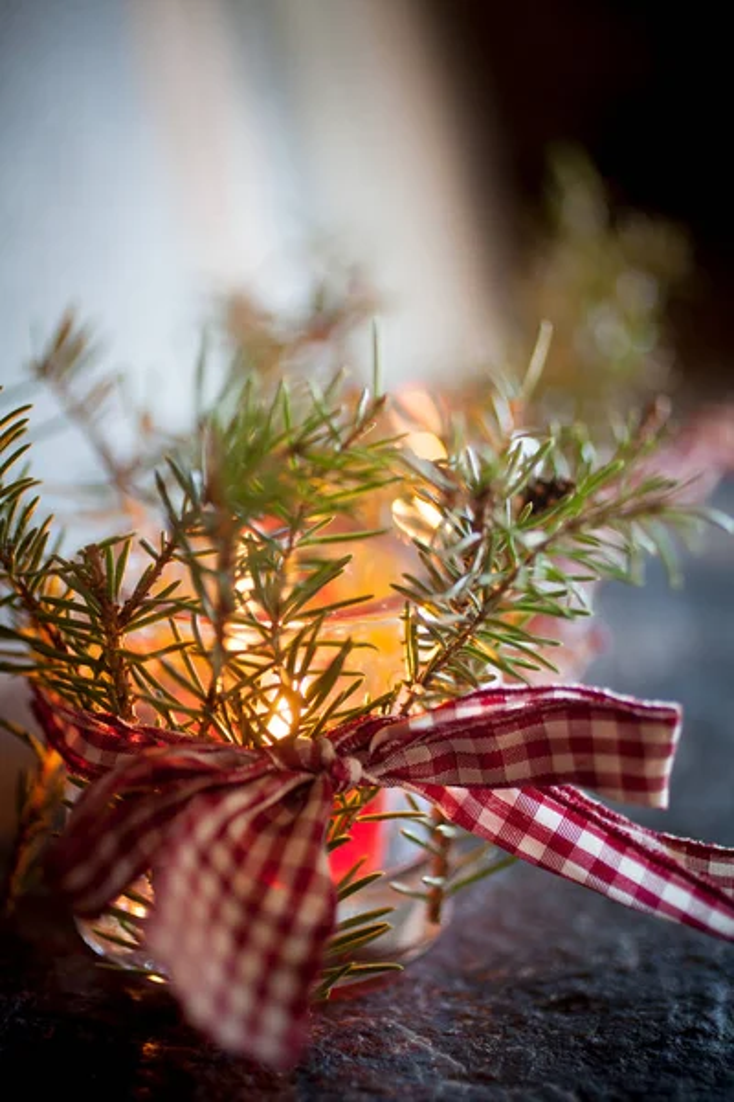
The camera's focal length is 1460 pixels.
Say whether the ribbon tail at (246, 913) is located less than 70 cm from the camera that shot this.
Yes
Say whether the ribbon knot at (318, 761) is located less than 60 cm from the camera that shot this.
Yes
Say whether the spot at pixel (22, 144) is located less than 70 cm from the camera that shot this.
Yes
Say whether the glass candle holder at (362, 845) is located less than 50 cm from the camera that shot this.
Yes
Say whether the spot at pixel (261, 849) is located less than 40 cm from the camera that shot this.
Yes
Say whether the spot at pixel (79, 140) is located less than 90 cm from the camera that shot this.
Yes
